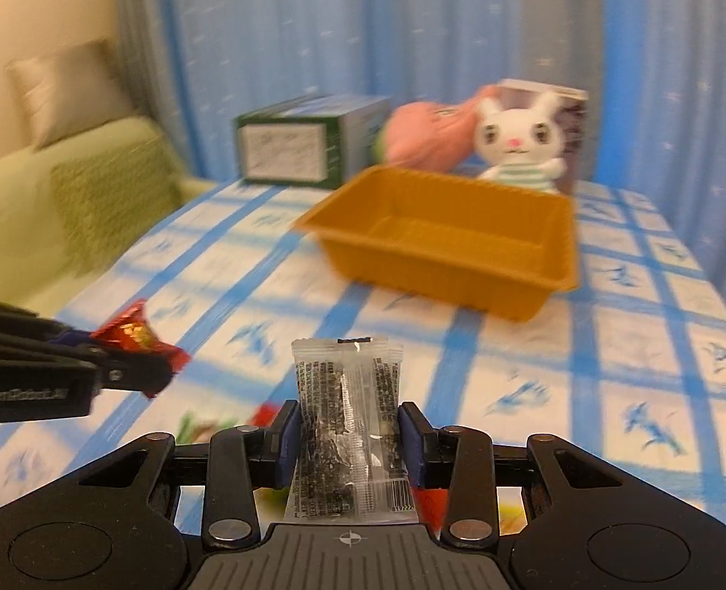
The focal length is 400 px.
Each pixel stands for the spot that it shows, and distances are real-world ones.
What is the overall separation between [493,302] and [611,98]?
61.2 centimetres

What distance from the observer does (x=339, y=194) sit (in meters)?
0.460

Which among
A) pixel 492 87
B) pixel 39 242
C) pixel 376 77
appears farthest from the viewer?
pixel 39 242

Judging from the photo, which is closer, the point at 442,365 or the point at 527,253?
the point at 442,365

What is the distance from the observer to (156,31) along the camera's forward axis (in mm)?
1117

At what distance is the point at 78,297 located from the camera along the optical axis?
0.429 m

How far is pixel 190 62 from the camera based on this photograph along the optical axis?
1163mm

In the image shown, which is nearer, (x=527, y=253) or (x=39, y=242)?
(x=527, y=253)

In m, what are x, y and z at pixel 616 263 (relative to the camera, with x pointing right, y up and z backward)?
(0.324, 0.043, -0.454)

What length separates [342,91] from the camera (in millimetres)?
931

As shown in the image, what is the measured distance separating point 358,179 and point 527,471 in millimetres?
459

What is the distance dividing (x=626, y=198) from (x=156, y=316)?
79.3 cm

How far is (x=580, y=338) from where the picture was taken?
351mm

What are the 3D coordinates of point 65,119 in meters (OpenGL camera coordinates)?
(-1.002, 0.613, -1.034)

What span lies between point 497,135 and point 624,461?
17.29 inches

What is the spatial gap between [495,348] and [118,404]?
0.332 meters

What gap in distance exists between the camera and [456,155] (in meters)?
0.638

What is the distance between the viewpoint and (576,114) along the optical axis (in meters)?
0.503

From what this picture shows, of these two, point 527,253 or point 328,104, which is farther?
point 328,104

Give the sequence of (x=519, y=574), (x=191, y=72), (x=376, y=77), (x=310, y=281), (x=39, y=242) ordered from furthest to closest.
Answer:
(x=191, y=72)
(x=39, y=242)
(x=376, y=77)
(x=310, y=281)
(x=519, y=574)

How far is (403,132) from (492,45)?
14.29 inches

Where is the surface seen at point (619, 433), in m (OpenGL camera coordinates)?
(0.199, -0.103, -0.260)

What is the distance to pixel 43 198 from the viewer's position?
98.0 centimetres
